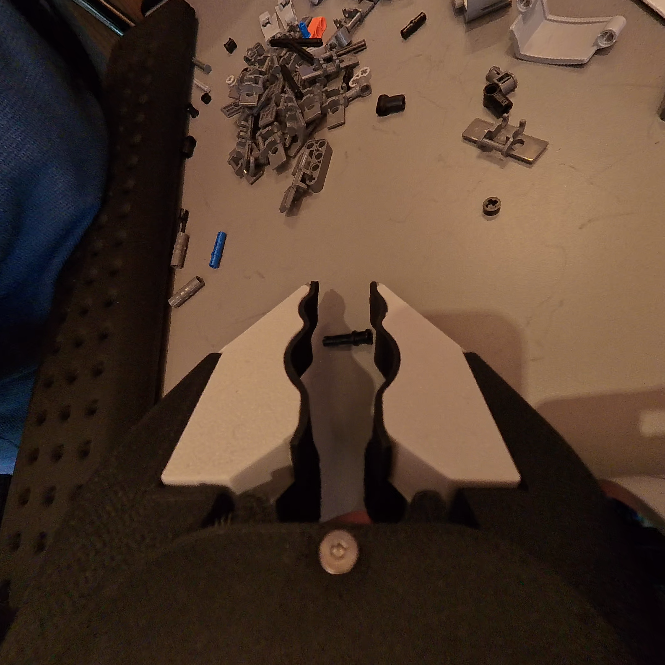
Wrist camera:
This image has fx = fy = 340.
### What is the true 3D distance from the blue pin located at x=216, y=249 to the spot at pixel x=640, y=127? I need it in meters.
About 0.218 m.

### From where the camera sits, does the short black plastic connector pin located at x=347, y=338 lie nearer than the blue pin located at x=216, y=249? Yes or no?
Yes.

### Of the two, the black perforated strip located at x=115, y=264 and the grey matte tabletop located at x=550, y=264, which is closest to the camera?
The grey matte tabletop is closer to the camera.

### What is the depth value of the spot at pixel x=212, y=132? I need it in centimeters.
Maybe 25.5 cm.

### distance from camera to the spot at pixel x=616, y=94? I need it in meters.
About 0.139 m.

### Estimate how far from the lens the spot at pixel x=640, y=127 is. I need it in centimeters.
13.2 cm.

